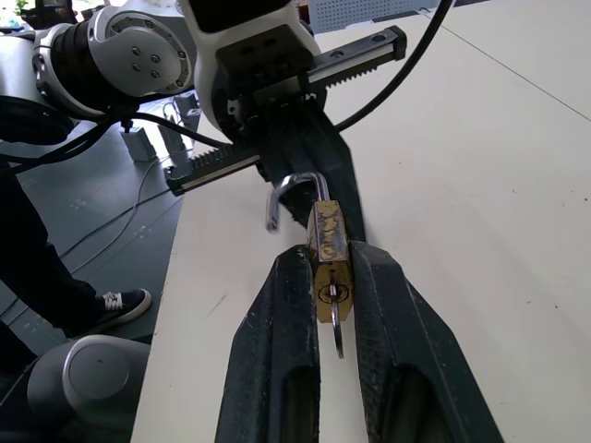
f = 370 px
true distance the spot at x=262, y=321 to the spot at x=478, y=298 ... 17.8 cm
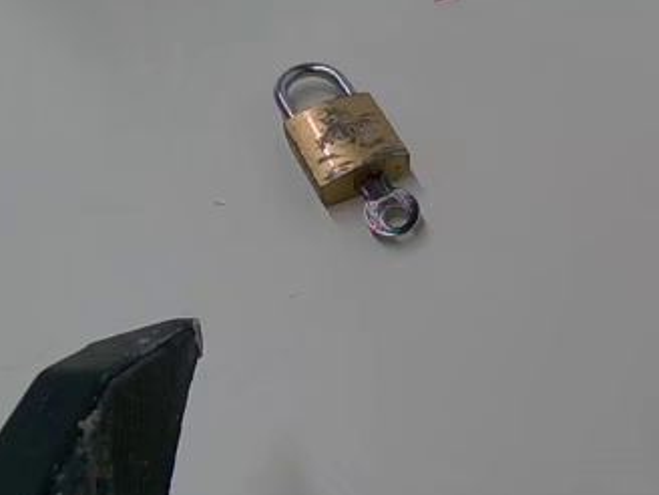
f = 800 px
true distance the spot at x=308, y=95 to the spot at x=213, y=222 ... 4.5 cm
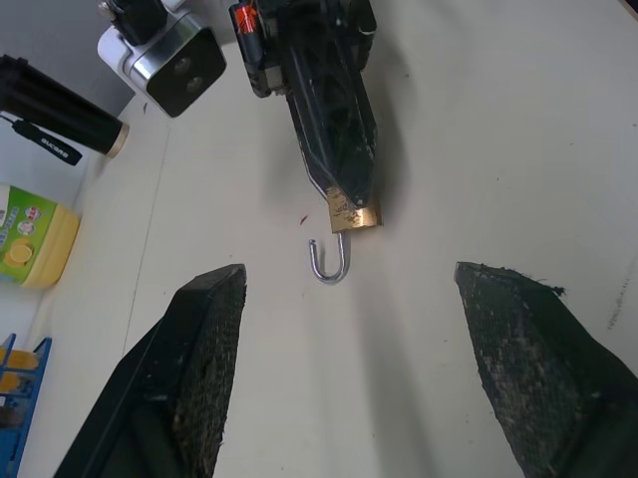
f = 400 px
true distance the spot at x=131, y=152 to the spot at x=627, y=246 ... 56.6 cm
